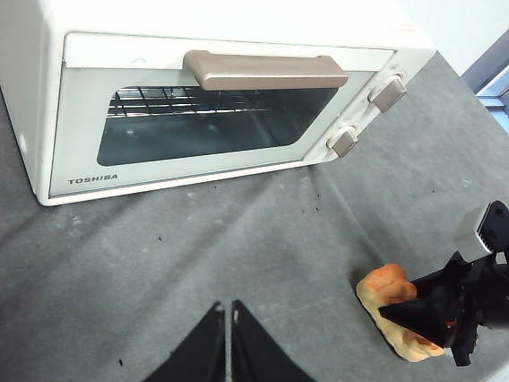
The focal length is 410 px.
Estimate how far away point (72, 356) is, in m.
0.313
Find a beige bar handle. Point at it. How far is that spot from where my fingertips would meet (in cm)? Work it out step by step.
Where the fingertips would meet: at (228, 298), depth ≈ 13.3 cm
Beige bar handle: at (215, 71), depth ≈ 25.4 cm
Ahead = object depth - fingertip depth = 25.4 - 13.3 = 12.1 cm
Right of the fingertips ≈ -0.8 cm
Down from the fingertips ≈ -11.7 cm
Straight-line distance = √(ahead² + right² + down²) = √(12.1² + (-0.8)² + (-11.7)²) = 16.9 cm
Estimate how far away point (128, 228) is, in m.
0.391
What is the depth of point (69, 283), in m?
0.341
